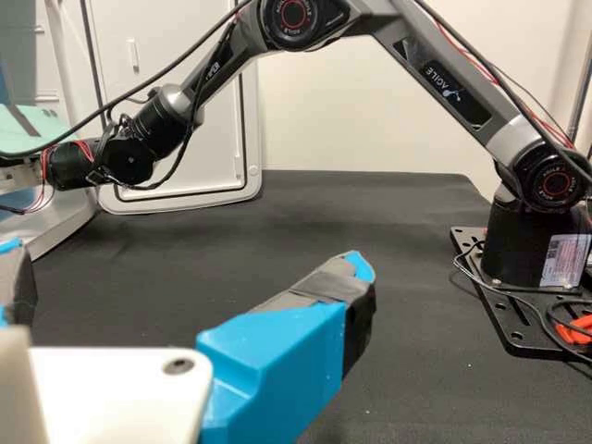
What's the range from the camera to the point at [329, 241]? Use centimetres. Answer in JSON. -> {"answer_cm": 56.7}
Relative to the camera, is the point at [236, 229] nearer than the point at [86, 319]? Answer in JSON. -> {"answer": false}
In this picture, how far from the camera is the point at [553, 265]? Use centimetres. Answer in JSON. -> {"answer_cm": 43.0}
Find the depth of the point at [90, 40]. Use centimetres. Answer in JSON. -> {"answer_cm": 57.1}
The point at [301, 109] — depth? Use centimetres. Answer in JSON. -> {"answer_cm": 83.9}
